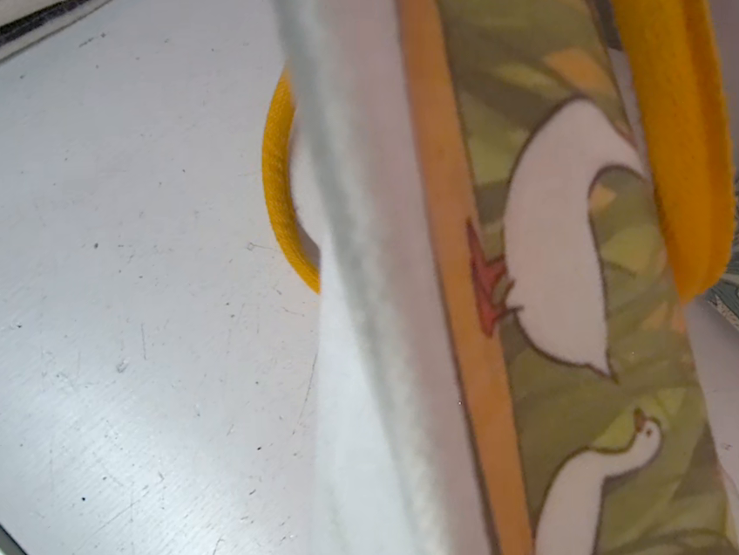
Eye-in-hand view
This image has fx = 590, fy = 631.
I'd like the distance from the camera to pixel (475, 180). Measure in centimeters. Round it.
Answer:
10 centimeters
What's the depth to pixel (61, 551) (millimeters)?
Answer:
379 millimeters
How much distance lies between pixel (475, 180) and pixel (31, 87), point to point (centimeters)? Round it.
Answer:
42 centimeters
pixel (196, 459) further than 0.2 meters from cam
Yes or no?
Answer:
yes
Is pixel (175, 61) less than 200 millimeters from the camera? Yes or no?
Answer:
no
